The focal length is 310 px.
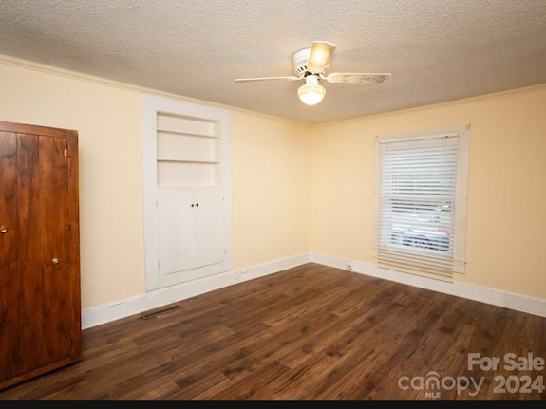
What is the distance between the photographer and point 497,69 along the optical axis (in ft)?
8.53

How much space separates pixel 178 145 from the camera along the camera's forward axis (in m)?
3.55

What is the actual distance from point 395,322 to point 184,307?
213 cm

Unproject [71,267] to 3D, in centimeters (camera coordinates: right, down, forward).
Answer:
(-148, 46, 220)

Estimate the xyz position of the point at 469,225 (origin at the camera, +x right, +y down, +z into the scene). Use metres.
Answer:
(2.21, 0.24, 3.53)

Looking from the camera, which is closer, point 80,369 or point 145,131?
point 80,369

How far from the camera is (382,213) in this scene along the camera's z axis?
14.0ft

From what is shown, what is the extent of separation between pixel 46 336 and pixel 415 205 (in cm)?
399

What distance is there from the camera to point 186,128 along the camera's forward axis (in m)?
3.59

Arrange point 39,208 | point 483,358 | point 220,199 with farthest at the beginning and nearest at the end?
point 220,199 > point 483,358 > point 39,208

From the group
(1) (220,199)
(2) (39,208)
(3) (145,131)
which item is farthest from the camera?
(1) (220,199)

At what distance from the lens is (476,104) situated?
3.37 meters

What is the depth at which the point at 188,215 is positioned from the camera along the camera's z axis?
11.6 feet

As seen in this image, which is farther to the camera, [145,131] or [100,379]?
[145,131]

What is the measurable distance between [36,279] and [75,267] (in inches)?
9.5

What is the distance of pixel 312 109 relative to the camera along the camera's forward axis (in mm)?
3953

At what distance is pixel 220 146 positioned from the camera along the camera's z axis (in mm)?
3795

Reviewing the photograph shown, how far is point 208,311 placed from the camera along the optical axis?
3.13 meters

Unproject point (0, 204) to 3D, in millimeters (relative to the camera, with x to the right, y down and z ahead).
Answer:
(-1745, 0, 1893)

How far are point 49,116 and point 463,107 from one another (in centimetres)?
414

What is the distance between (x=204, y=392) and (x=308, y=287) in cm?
213

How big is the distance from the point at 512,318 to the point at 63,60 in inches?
184
